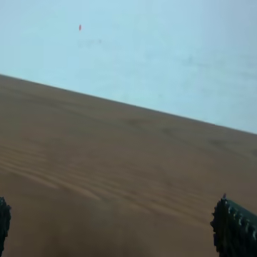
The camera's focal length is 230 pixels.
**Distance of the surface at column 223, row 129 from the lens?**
23.8 inches

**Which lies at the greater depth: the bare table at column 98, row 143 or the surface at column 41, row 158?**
The bare table at column 98, row 143

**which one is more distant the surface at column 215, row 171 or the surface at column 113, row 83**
The surface at column 113, row 83

